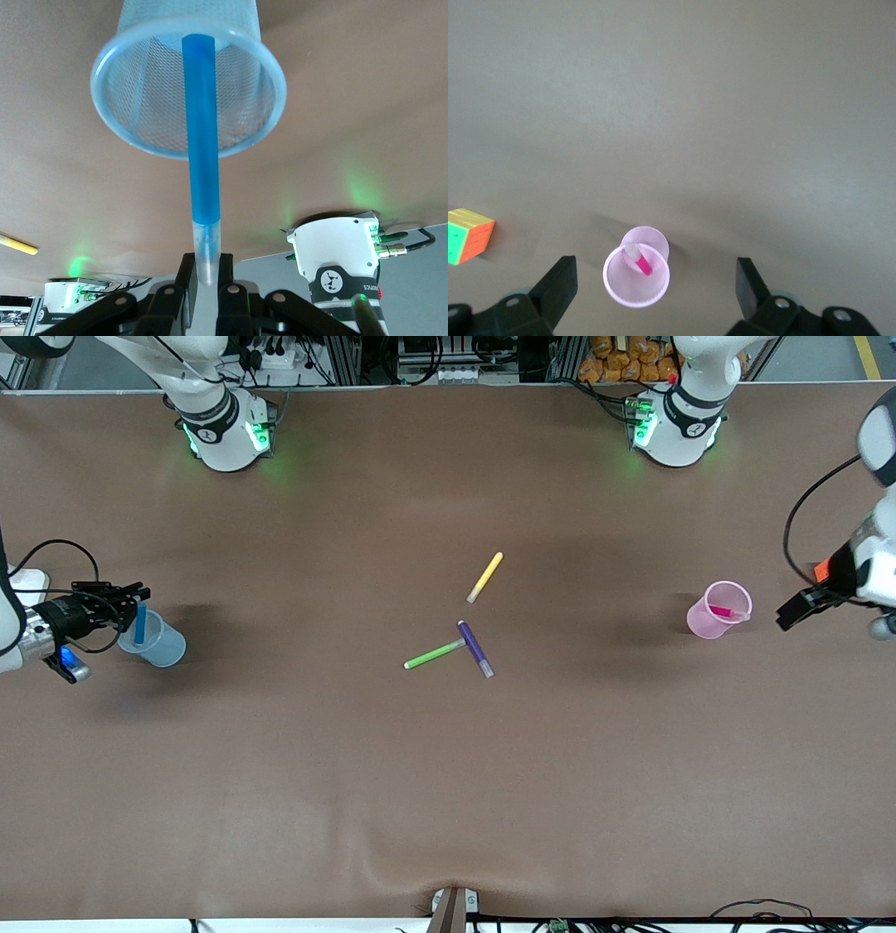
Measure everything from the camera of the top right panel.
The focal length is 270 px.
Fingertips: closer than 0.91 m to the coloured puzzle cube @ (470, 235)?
yes

